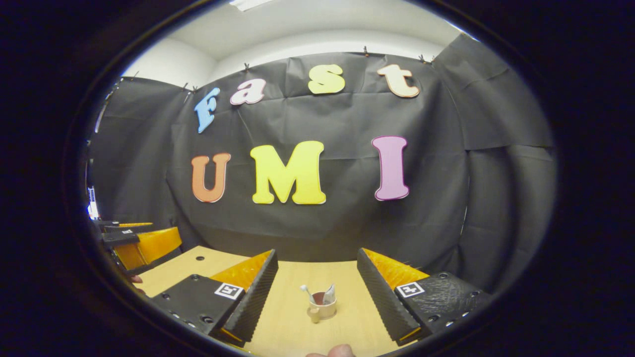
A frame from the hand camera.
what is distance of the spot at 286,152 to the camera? about 0.691 metres
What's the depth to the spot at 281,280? about 0.513 metres
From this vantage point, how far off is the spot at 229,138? about 0.721 metres
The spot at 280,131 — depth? about 0.699 metres
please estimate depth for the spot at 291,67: about 0.693 metres
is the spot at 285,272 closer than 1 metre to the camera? yes
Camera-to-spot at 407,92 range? about 0.614 metres
